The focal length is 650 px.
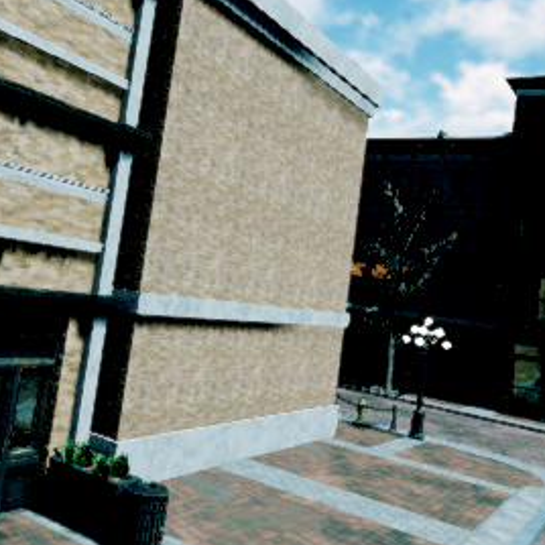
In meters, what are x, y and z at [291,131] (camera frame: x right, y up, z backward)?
(0.42, 3.53, -15.85)

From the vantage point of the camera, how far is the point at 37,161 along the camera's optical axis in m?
9.32

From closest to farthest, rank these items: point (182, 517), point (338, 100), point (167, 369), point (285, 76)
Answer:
point (182, 517), point (167, 369), point (285, 76), point (338, 100)

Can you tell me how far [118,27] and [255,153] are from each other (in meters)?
4.86

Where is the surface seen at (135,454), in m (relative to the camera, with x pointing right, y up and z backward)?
(-2.54, -3.25, -11.93)

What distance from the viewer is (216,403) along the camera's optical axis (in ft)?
46.7

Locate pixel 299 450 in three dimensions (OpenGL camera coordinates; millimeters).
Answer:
(605, -4409, -17015)

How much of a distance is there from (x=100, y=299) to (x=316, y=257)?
8334 mm

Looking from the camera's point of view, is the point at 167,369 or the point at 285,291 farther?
the point at 285,291

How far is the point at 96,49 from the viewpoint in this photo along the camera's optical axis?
10048 millimetres

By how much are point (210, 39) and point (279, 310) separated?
6.63 meters

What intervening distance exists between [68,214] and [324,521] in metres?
6.97

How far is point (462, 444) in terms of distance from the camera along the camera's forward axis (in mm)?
21287

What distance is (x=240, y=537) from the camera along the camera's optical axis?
1056 cm

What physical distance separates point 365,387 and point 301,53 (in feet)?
61.1

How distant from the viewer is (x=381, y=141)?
1482 inches

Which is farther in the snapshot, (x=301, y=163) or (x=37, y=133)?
(x=301, y=163)

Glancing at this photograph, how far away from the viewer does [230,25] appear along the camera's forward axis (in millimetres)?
13203

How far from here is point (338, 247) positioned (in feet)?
61.7

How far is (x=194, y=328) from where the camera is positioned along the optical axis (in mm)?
13248

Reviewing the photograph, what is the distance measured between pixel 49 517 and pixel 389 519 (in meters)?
6.19

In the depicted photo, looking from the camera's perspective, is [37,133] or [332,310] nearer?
[37,133]

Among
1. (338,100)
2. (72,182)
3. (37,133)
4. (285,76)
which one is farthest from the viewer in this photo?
(338,100)
